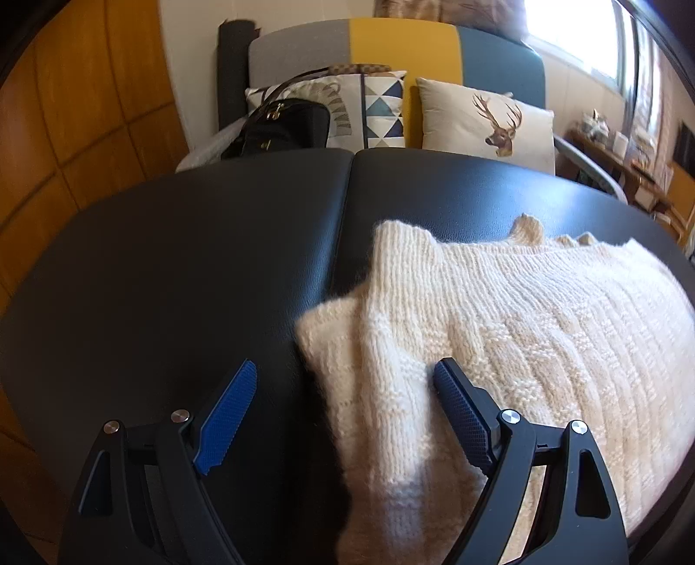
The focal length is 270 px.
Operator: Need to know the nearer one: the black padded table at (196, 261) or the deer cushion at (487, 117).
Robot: the black padded table
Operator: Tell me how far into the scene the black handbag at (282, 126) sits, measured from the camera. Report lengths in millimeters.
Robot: 628 mm
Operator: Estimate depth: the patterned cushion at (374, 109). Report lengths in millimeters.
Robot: 642 mm
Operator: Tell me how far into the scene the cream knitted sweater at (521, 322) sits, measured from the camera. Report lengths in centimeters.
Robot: 11.9 cm
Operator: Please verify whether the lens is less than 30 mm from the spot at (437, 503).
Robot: no
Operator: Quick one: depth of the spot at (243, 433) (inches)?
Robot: 5.2 in
